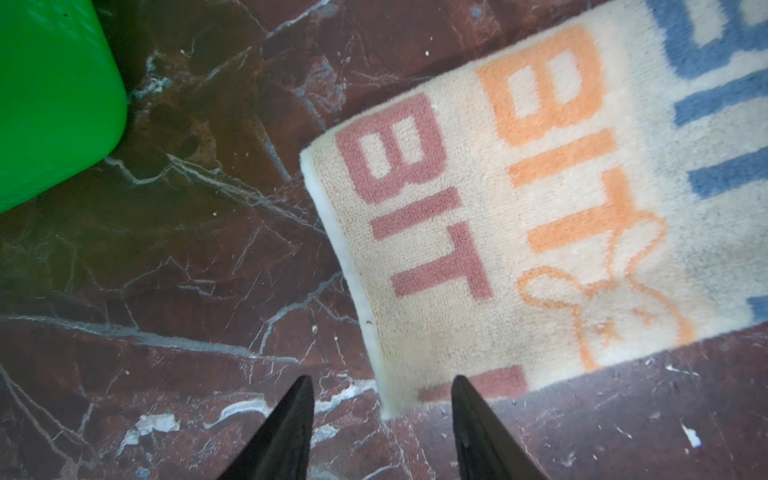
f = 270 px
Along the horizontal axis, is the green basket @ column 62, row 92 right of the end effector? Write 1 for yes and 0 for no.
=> 0
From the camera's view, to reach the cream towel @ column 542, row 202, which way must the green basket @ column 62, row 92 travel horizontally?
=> Right.
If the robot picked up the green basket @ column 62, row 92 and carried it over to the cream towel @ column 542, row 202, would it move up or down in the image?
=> Down.
